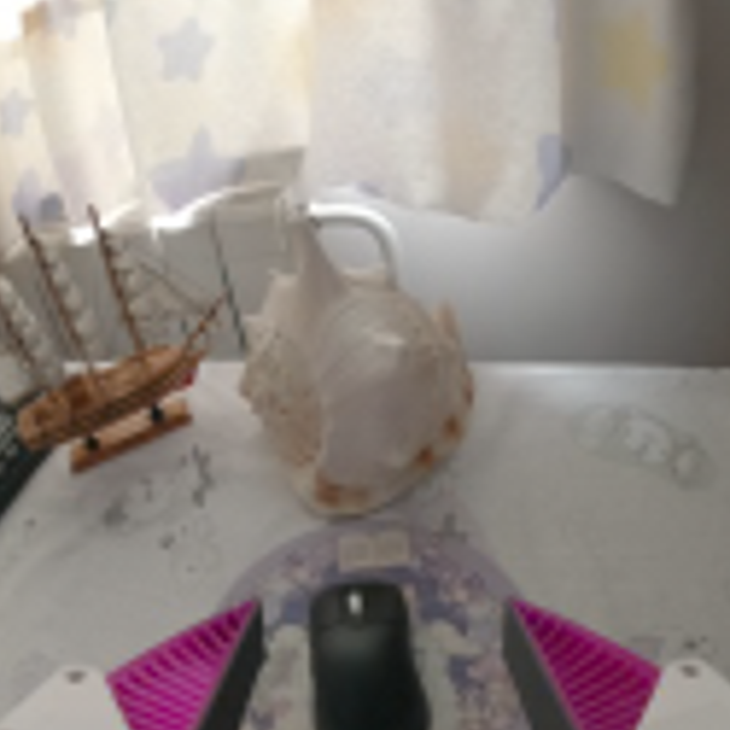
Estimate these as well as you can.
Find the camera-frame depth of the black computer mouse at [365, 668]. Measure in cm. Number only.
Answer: 24.3
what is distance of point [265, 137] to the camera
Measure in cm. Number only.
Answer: 62.2
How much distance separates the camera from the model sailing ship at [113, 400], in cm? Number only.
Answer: 40.0
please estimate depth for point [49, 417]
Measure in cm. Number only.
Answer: 37.8
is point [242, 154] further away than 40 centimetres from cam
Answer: Yes
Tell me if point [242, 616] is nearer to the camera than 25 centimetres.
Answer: Yes
